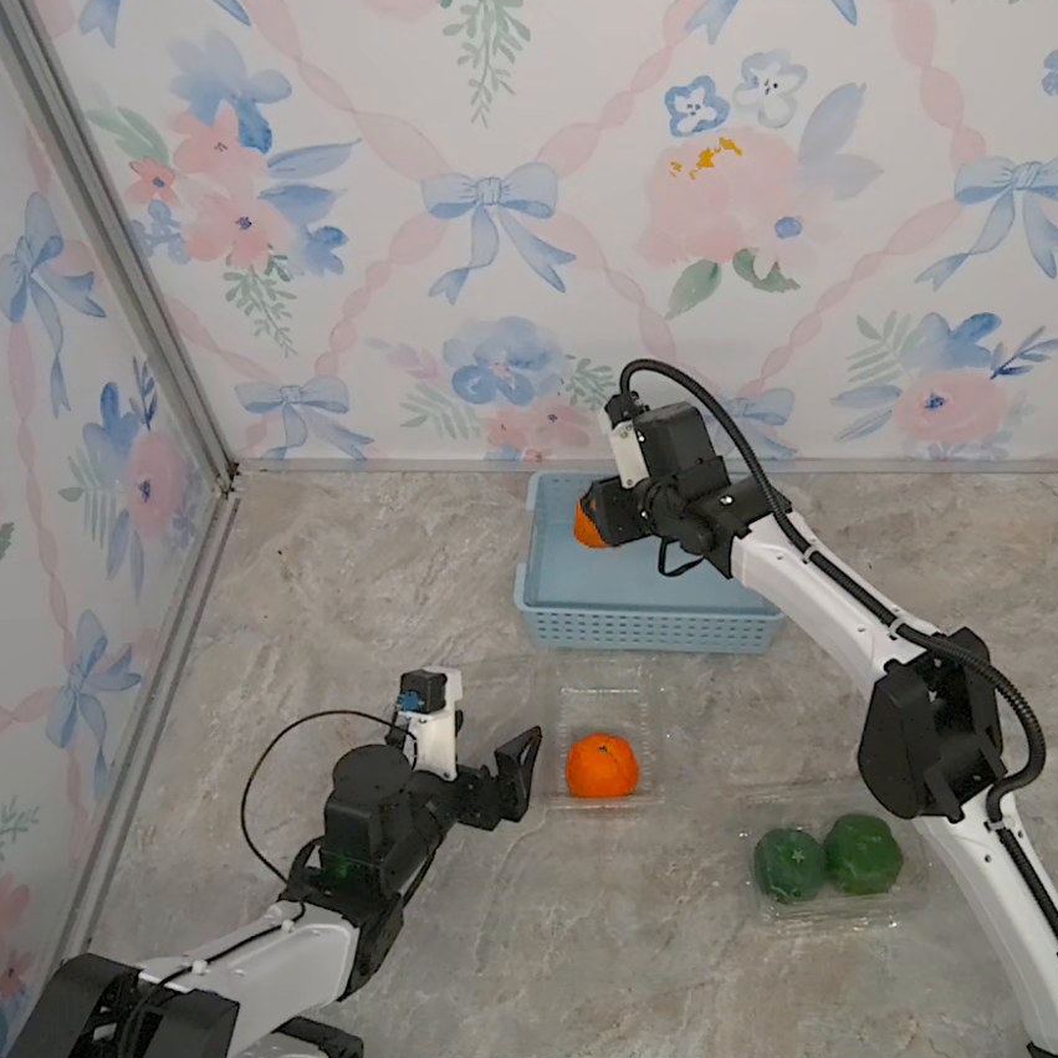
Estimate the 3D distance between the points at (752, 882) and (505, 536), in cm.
52.6
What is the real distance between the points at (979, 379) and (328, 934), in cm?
97.2
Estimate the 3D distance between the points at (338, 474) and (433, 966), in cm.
65.0
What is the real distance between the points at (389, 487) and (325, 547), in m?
0.120
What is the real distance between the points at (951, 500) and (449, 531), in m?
0.649
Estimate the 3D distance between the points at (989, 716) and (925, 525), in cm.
53.1
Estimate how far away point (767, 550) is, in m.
0.756
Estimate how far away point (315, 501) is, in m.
1.198
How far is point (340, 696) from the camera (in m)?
1.013
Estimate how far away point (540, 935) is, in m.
0.858
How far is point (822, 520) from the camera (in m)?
1.180
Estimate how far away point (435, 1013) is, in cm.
81.8
